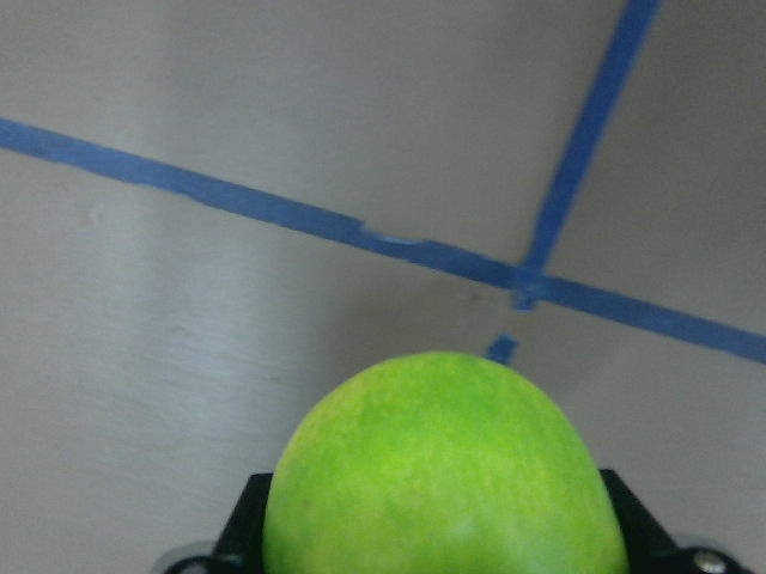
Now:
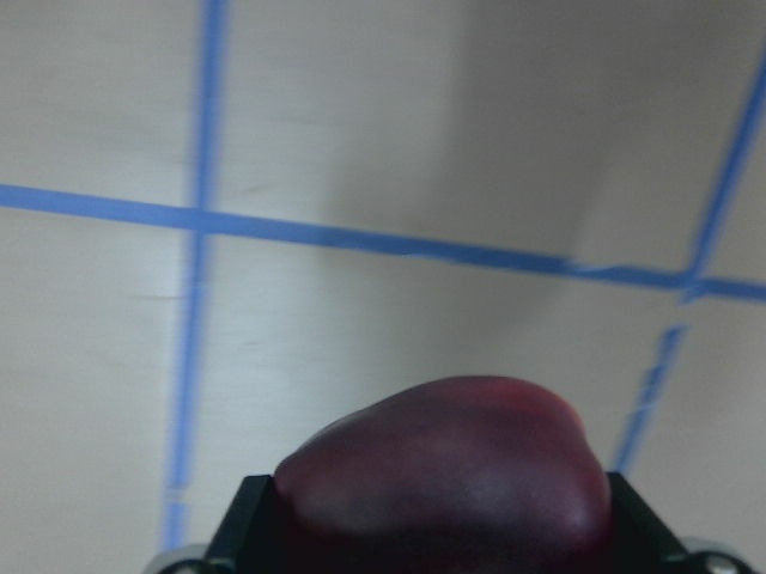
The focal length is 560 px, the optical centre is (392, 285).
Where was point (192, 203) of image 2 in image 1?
out of view
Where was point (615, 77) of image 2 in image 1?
out of view
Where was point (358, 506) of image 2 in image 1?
out of view
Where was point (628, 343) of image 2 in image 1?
hidden
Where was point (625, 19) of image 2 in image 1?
out of view
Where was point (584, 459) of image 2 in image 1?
moved
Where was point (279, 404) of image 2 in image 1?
out of view
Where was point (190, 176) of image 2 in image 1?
out of view
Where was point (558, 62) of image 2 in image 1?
out of view
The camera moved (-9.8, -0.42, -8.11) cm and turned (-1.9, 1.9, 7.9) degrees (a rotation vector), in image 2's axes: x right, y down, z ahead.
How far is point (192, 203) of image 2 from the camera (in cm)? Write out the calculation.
Same point in image 1: out of view, so can't triangulate
Estimated depth ≈ 25.7 cm
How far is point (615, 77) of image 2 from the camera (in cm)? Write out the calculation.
Same point in image 1: out of view, so can't triangulate
Estimated depth ≈ 24.6 cm
